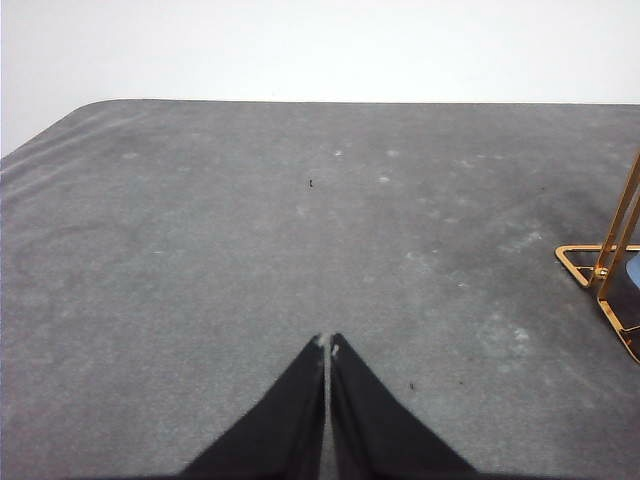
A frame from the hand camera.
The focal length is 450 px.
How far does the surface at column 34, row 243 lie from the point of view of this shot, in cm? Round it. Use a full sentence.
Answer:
From the lens, the surface at column 34, row 243 is about 38 centimeters away.
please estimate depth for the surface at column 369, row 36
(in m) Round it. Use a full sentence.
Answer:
Looking through the camera, the surface at column 369, row 36 is about 0.66 meters away.
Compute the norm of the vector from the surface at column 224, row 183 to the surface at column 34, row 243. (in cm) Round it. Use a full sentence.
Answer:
The actual distance between the surface at column 224, row 183 and the surface at column 34, row 243 is close to 18 centimeters.
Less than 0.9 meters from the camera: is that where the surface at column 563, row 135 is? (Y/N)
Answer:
Y
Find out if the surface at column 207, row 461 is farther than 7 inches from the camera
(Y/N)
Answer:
N
